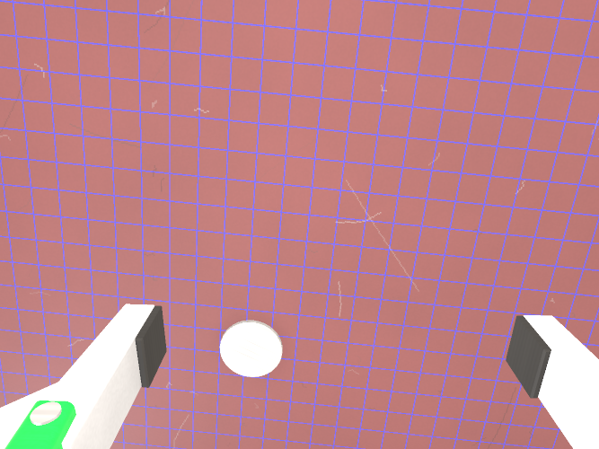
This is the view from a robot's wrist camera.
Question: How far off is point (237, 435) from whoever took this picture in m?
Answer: 0.169

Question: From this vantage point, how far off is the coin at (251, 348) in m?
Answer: 0.155

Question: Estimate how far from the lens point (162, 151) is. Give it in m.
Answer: 0.138

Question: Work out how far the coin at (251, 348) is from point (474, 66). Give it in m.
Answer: 0.119

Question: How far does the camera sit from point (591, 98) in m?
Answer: 0.127

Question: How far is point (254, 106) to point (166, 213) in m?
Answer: 0.046

